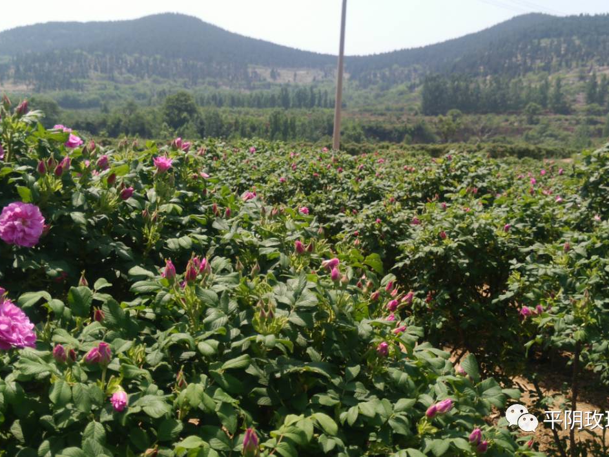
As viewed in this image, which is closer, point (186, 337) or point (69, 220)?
point (186, 337)

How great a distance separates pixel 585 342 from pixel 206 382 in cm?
233

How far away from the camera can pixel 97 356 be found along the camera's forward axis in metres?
1.22

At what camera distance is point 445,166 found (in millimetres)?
6137

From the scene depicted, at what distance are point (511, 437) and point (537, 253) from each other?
90.6 inches

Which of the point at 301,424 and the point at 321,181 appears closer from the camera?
the point at 301,424

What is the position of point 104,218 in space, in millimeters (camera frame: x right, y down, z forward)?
(-721, -37, 1881)

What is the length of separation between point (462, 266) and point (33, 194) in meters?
2.73

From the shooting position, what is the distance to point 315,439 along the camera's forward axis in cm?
133

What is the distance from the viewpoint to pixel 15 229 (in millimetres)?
1576

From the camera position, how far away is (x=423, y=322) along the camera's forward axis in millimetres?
3871

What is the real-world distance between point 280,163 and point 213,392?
709 centimetres

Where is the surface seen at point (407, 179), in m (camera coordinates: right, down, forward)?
(1.22, -0.58, 6.20)

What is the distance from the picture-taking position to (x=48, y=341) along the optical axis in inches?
53.4

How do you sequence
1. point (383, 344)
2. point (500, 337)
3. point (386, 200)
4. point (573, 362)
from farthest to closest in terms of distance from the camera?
point (386, 200) > point (500, 337) > point (573, 362) > point (383, 344)

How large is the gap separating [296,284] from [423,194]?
4686mm

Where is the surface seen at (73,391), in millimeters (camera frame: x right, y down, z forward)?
(-509, 358, 1151)

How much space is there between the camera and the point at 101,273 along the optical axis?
1928 millimetres

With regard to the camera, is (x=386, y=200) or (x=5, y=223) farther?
(x=386, y=200)

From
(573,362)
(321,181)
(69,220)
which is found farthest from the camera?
(321,181)

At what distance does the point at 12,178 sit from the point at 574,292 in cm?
280

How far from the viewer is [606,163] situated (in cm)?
425

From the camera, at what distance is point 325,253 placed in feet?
6.72
